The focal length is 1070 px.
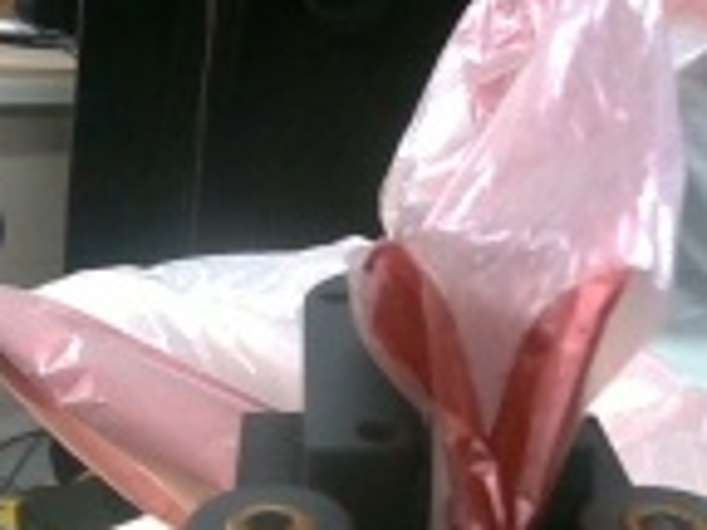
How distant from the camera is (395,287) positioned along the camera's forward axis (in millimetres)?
88

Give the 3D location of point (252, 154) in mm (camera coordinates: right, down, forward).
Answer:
(-165, -177, 1713)

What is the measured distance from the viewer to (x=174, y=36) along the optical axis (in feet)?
5.087

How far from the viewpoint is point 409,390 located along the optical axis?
0.286ft

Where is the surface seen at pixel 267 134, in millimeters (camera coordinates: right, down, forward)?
(-141, -209, 1717)

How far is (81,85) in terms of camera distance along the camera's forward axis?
57.37 inches

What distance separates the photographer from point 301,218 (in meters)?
1.692

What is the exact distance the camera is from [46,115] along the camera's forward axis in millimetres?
1830

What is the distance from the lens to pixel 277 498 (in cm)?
7.5

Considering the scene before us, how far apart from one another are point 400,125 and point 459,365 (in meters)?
1.525

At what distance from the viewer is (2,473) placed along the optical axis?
1.914 metres

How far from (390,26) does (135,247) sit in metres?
0.506

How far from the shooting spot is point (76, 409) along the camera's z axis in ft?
0.464

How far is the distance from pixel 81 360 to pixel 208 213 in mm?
1542

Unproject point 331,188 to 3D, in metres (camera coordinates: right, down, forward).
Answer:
(-0.037, -0.118, 1.664)
